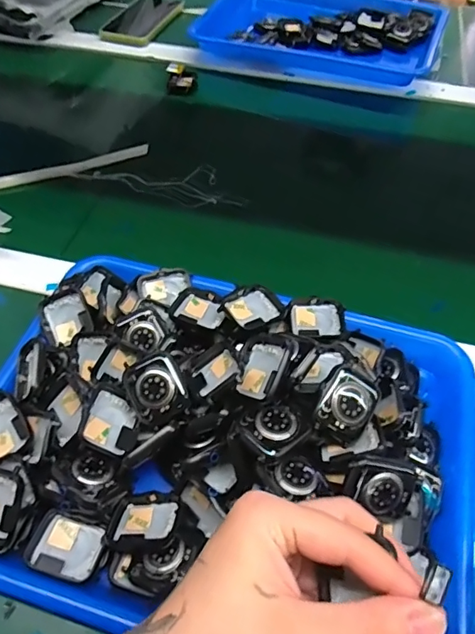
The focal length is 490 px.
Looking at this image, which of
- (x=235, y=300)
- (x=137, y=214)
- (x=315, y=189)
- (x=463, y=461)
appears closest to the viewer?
(x=463, y=461)

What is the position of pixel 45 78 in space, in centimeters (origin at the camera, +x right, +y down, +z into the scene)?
(-29.0, -36.1, 73.5)

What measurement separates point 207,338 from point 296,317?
7.2 centimetres

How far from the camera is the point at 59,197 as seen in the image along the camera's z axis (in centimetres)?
53.5

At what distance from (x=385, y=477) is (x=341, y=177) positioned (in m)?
0.909

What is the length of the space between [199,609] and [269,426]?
120 mm

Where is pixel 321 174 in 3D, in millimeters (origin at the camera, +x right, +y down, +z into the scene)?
(185, -313, 1070)

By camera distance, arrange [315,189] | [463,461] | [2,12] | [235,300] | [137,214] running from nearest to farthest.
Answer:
[463,461]
[235,300]
[137,214]
[2,12]
[315,189]

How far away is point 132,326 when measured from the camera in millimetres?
358

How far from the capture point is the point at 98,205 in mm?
560

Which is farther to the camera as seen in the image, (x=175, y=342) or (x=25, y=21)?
(x=25, y=21)

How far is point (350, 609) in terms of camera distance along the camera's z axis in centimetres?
18.7

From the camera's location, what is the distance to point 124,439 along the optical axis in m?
0.316

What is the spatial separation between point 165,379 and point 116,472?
63 mm

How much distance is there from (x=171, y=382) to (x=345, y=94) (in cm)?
53.0

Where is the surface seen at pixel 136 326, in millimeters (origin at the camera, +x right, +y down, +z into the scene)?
(-74, 7, 358)

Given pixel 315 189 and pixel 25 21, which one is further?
pixel 315 189

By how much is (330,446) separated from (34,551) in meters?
0.192

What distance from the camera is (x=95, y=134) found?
886 millimetres

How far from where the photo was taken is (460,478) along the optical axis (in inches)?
12.58

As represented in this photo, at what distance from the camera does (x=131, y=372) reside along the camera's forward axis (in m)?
0.320

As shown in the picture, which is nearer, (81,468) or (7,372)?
(81,468)

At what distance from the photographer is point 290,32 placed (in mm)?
670
